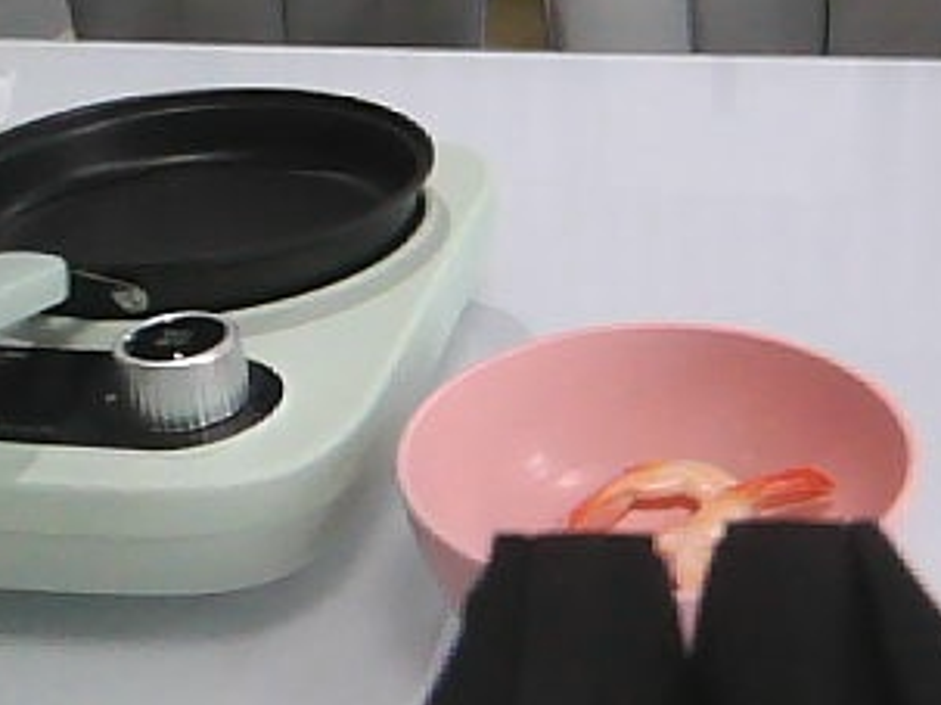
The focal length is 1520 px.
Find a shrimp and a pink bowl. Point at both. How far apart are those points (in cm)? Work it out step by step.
Shrimp: pixel (672, 479), depth ~ 44.2 cm
Pink bowl: pixel (548, 417), depth ~ 43.8 cm
Difference across the image ~ 4.0 cm
Depth difference = 44.2 - 43.8 = 0.4 cm
Straight-line distance = sqrt(difference across the image**2 + depth difference**2) = sqrt(4.0**2 + 0.4**2) = 4.0 cm
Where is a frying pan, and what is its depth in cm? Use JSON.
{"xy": [209, 200], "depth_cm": 55.2}
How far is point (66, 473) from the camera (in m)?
0.380
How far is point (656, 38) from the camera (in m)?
1.326
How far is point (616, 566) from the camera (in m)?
0.108
